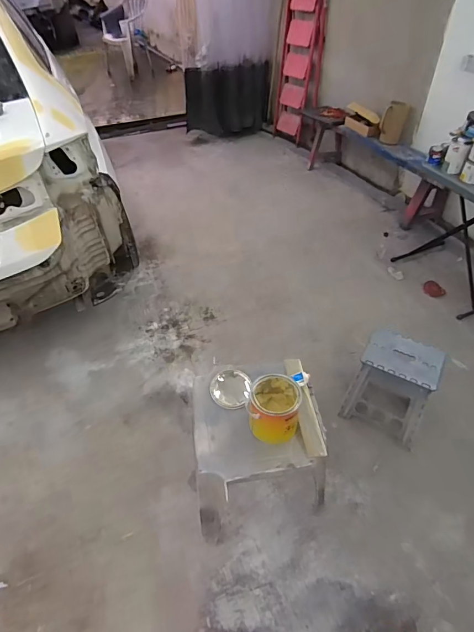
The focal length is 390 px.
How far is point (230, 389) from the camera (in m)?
1.371
